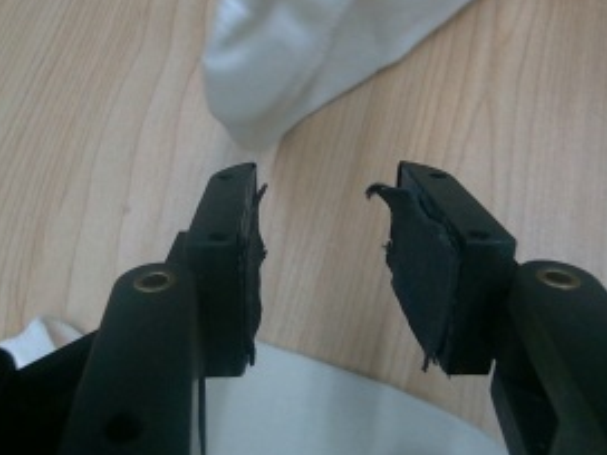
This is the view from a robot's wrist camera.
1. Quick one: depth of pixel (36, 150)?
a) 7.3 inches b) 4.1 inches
a
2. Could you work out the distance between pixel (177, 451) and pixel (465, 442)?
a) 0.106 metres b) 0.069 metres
a
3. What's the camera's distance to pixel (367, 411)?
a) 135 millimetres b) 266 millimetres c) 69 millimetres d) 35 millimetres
a
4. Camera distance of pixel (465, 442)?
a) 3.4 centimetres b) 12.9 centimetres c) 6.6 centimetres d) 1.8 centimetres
b
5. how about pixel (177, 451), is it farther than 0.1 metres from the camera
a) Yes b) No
b
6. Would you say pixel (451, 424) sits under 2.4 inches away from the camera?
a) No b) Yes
a
